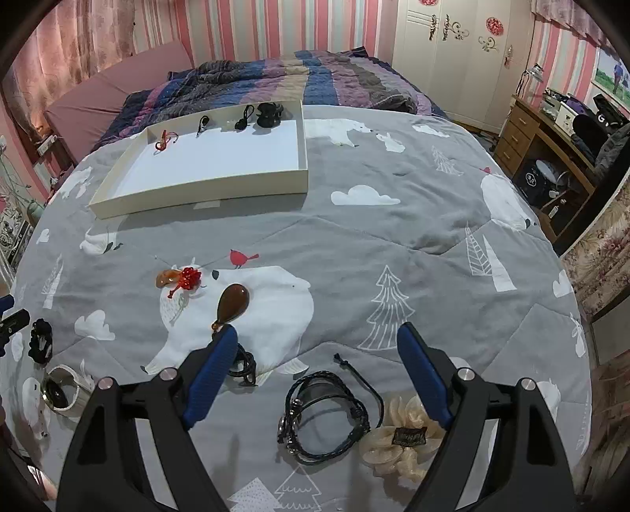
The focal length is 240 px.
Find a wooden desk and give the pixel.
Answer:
(551, 134)

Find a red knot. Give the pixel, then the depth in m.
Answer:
[179,278], 0.204 m

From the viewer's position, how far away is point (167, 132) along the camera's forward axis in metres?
0.369

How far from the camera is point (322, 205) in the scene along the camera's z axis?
26.6 cm

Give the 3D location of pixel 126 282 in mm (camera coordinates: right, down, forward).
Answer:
(-209, 26, 206)

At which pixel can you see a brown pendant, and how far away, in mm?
(233, 303), 194 mm

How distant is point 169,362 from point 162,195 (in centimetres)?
19.5

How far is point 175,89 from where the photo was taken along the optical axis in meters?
1.171

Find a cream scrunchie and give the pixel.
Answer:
(402,437)

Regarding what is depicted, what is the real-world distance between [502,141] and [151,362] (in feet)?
8.792

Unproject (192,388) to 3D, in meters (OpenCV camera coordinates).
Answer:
(-0.043, 0.046, 0.068)

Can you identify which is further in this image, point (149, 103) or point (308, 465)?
point (149, 103)

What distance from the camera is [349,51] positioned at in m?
1.929

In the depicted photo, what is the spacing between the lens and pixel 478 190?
29.4 cm

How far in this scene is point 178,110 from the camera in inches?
39.17

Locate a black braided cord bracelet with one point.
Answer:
(323,418)

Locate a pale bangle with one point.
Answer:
(65, 390)

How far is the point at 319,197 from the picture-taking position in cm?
27.4

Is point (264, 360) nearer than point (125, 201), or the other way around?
point (264, 360)

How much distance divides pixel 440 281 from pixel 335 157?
216 millimetres

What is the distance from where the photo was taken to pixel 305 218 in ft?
0.837

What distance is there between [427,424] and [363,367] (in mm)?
70

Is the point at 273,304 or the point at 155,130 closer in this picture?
the point at 273,304
